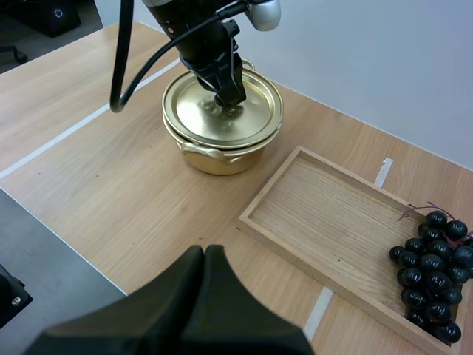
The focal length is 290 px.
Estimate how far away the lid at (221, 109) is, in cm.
40.2
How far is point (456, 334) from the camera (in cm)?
27.2
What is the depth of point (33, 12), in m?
1.712
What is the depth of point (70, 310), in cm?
93.4
